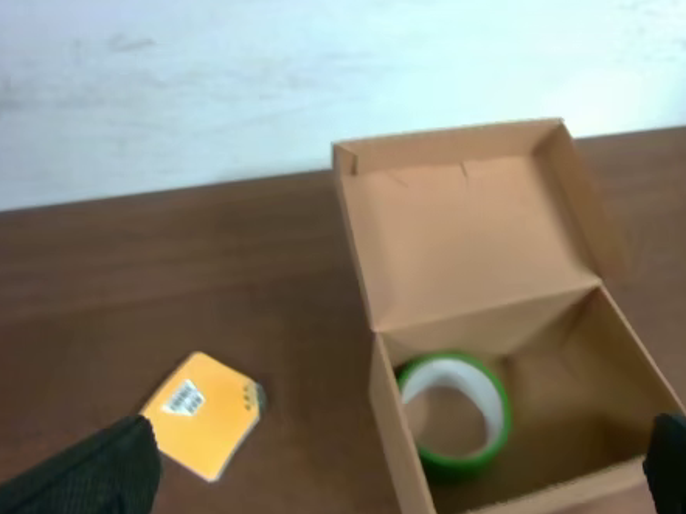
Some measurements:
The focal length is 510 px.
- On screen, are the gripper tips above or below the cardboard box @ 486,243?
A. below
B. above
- A. below
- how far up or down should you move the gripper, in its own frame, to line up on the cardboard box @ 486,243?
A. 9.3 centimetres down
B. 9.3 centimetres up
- A. 9.3 centimetres down
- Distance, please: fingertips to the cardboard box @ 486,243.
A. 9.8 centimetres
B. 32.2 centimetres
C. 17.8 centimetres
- B. 32.2 centimetres
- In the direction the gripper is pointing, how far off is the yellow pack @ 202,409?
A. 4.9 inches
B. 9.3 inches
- B. 9.3 inches
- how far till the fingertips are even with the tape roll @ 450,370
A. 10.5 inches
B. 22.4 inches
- A. 10.5 inches
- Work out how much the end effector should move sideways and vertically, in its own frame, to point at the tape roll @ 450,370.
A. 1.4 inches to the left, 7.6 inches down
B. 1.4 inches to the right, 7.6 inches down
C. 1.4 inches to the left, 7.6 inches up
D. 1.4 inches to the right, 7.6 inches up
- B. 1.4 inches to the right, 7.6 inches down
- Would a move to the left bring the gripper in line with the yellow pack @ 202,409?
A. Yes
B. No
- A. Yes
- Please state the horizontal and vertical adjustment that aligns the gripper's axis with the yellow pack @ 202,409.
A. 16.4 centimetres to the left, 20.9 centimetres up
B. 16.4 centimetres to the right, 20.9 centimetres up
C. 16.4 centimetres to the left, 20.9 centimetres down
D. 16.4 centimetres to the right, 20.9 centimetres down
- C. 16.4 centimetres to the left, 20.9 centimetres down
